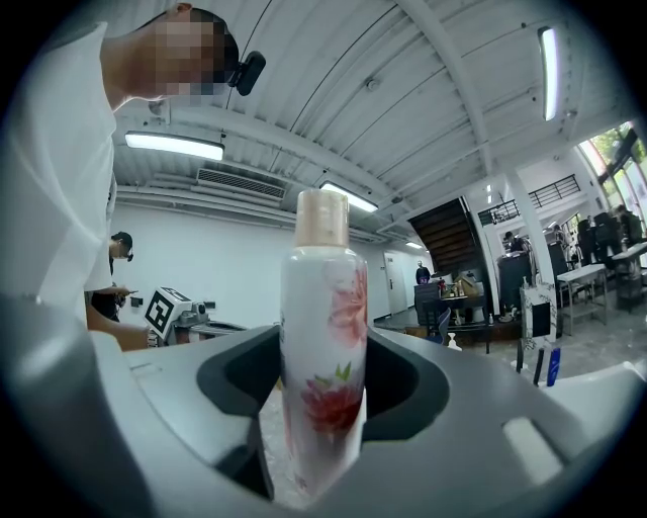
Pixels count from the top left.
How much extra distance from the camera does the surface at column 196, row 174 have compared with the white bottle at column 324, row 354? -> 5.4 ft
Of the surface at column 375, row 260 and the surface at column 349, row 113, which one is farther from the camera? -> The surface at column 375, row 260
Checking: how far is the surface at column 325, row 298 from my camera right now? -> 0.3 ft
How far into the scene is the surface at column 217, row 296, counting from the camera? -> 6.7 ft
